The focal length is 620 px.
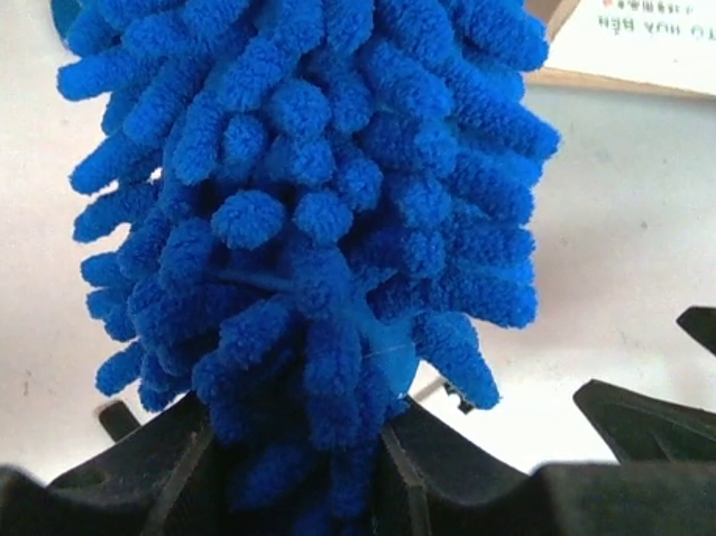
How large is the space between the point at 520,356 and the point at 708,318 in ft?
0.556

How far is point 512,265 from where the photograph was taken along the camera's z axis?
105 millimetres

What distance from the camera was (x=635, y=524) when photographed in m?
0.034

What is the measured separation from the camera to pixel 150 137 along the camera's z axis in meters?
0.102

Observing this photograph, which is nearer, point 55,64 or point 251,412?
point 251,412

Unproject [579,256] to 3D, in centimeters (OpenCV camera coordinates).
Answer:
(18.4, -0.9, 53.0)

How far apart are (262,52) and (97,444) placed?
1.278 ft

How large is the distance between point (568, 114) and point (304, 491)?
546mm

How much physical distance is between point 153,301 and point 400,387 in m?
0.046

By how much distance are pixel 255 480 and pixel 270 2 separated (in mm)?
78

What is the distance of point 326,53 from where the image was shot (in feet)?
0.319

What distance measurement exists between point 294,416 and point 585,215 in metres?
0.492

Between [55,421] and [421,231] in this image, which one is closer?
[421,231]

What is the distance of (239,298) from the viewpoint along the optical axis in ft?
0.330

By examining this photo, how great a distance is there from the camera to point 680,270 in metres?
0.543

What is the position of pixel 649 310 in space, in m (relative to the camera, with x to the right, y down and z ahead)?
(0.239, 0.036, 0.524)

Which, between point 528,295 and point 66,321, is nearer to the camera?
point 528,295

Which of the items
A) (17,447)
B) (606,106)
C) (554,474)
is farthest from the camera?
(606,106)

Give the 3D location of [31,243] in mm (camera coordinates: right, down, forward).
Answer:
(-249, -19, 448)

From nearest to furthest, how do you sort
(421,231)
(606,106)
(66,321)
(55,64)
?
(421,231) → (66,321) → (55,64) → (606,106)

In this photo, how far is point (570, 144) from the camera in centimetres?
56.8

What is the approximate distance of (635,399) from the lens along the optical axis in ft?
0.857

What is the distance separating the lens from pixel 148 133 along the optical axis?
0.332 ft
